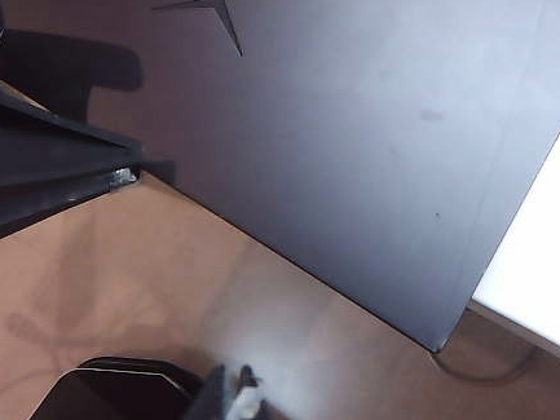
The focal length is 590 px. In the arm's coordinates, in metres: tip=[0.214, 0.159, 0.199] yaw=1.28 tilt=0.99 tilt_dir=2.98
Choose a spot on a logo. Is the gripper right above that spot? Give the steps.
Logo: pixel (217, 1)
Spot straight below the gripper: (395, 406)
Offset right in the image ≈ -0.062 m
Offset up in the image ≈ 0.192 m
Image right, in the arm's axes = (cos(yaw), sin(yaw)) = (cos(1.28), sin(1.28)) = (0.287, 0.958)
Image up, in the arm's axes = (-sin(yaw), cos(yaw)) = (-0.958, 0.287)
Move = offset right × image right + offset up × image up = -0.062 × (0.287, 0.958) + 0.192 × (-0.958, 0.287) = (-0.202, -0.004) m
Target = tip + move = (0.214, 0.159) + (-0.202, -0.004) = (0.012, 0.155) m
Distance to move = √((-0.202)² + (-0.004)²) = 0.202 m
Lined up (within 0.02 m)? 0.202 ≥ 0.02, so no
